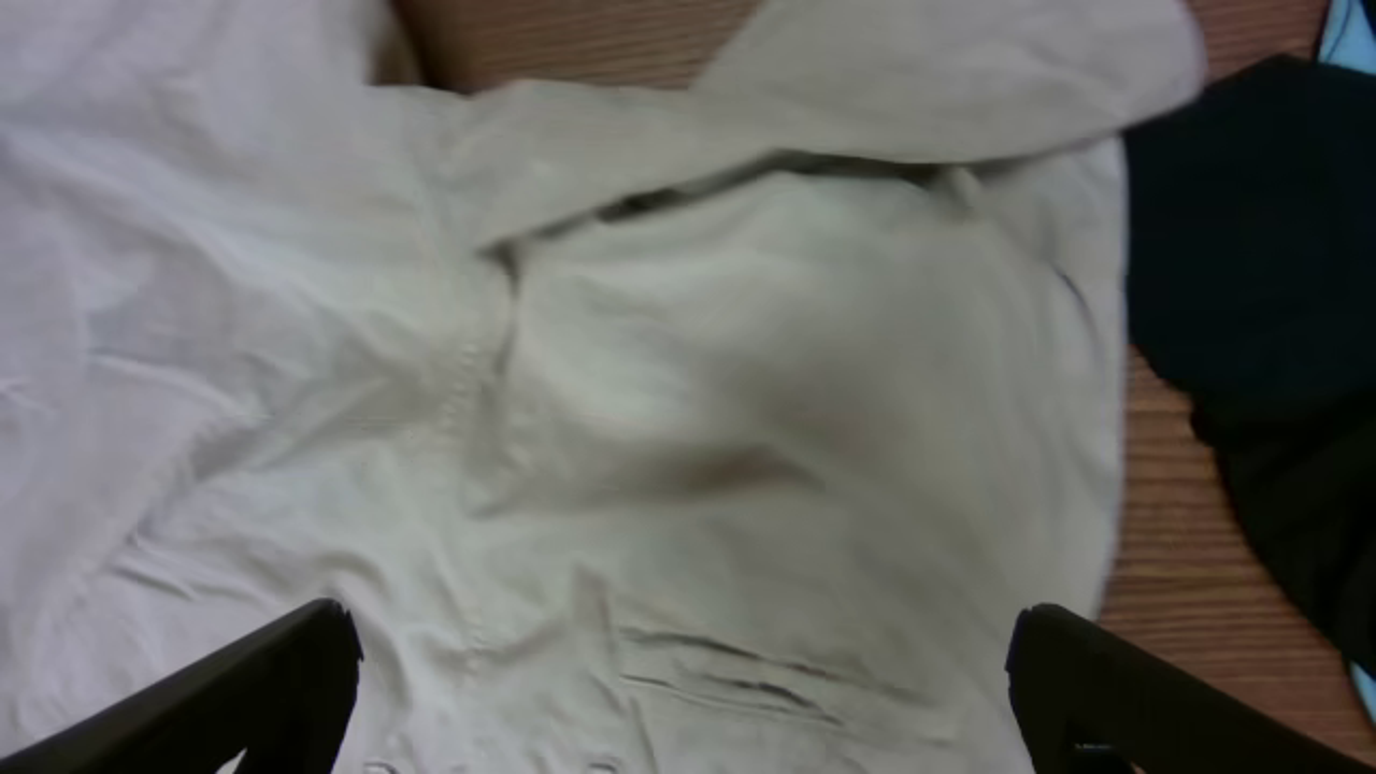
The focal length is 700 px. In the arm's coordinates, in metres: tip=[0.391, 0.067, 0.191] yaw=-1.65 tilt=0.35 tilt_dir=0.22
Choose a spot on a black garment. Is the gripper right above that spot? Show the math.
Black garment: pixel (1254, 164)
Where the gripper would land: (735, 431)
Gap right in the image ≈ 0.185 m
Gap up in the image ≈ 0.099 m
Image right, in the arm's axes = (cos(yaw), sin(yaw)) = (cos(-1.65), sin(-1.65)) = (-0.079, -0.997)
Image up, in the arm's axes = (-sin(yaw), cos(yaw)) = (0.997, -0.079)
Move = gap right * image right + gap up * image up = 0.185 * (-0.079, -0.997) + 0.099 * (0.997, -0.079) = (0.084, -0.192) m
Target = tip + move = (0.391, 0.067) + (0.084, -0.192) = (0.475, -0.125) m
Length of the move = sqrt(0.084^2 + (-0.192)^2) = 0.210 m
Lined up (within 0.02 m)? 0.210 >= 0.02, so no
